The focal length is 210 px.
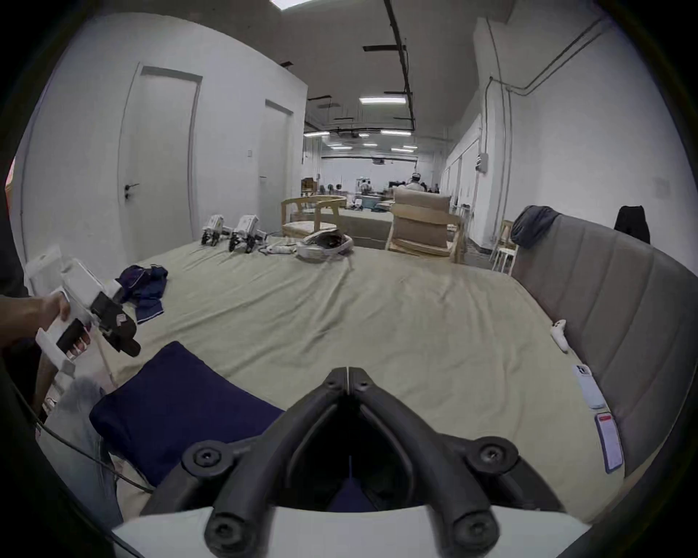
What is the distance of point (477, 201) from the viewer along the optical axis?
3506 mm

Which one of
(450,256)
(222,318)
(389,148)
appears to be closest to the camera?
(222,318)

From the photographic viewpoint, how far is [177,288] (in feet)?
1.861

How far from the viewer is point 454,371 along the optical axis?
350 mm

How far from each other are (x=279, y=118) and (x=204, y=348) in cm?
382.4

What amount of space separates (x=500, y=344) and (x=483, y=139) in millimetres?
4457

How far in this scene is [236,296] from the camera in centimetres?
55.6

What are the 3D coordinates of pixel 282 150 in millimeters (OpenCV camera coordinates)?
(-1175, -2278, 3069)

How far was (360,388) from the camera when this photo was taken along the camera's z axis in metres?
0.086

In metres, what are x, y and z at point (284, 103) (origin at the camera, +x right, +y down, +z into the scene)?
(-1.089, -2.997, 2.557)

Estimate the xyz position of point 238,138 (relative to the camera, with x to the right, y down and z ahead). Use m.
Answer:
(-1.459, -1.858, 2.058)

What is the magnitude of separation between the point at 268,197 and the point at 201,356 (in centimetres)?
328.4

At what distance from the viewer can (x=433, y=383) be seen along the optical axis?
1.078 ft

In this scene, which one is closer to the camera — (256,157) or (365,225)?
(365,225)

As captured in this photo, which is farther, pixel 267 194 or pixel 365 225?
pixel 267 194

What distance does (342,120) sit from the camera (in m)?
7.301

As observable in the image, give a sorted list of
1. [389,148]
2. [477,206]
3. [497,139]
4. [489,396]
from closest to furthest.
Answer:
[489,396] → [497,139] → [477,206] → [389,148]

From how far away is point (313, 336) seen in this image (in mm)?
433

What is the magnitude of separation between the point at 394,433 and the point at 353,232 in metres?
2.222

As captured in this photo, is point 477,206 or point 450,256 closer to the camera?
point 450,256

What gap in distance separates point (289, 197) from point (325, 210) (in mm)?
1733

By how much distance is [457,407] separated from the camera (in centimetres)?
27.6

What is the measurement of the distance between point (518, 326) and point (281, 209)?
1955 mm
